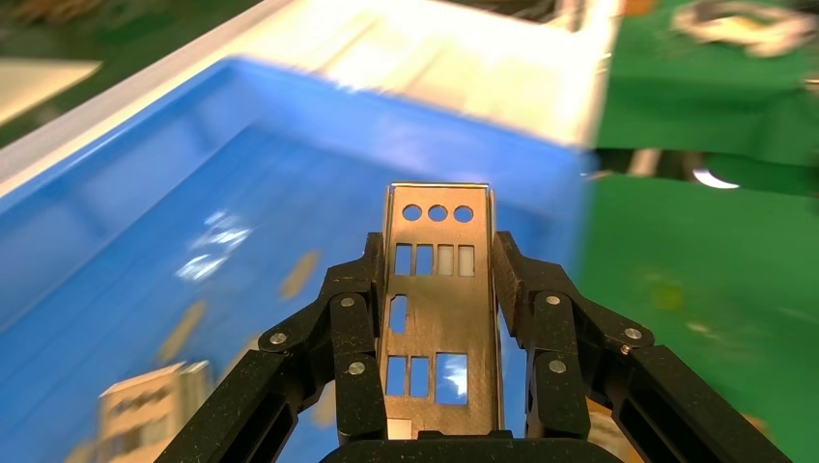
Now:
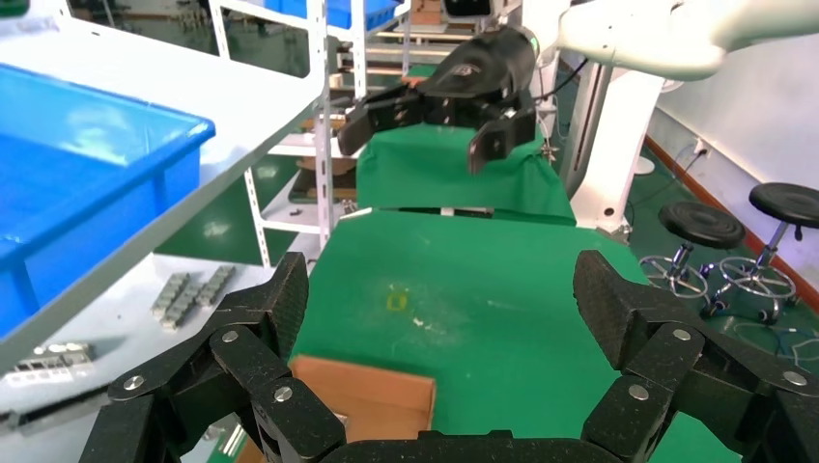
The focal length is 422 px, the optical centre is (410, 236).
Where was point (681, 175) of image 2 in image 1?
out of view
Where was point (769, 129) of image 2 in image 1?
out of view
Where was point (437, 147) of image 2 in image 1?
[666, 77]
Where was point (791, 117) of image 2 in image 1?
out of view
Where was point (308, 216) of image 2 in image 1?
hidden
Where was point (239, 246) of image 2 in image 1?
hidden
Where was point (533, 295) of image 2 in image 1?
out of view
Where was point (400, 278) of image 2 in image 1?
[665, 266]
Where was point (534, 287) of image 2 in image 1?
out of view
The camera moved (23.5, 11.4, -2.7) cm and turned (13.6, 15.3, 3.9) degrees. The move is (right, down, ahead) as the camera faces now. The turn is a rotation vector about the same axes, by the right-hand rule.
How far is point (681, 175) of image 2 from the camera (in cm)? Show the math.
Same point in image 1: out of view, so can't triangulate
Estimated depth ~ 304.9 cm
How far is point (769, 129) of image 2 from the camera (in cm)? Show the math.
Same point in image 1: out of view, so can't triangulate
Estimated depth ~ 231.8 cm
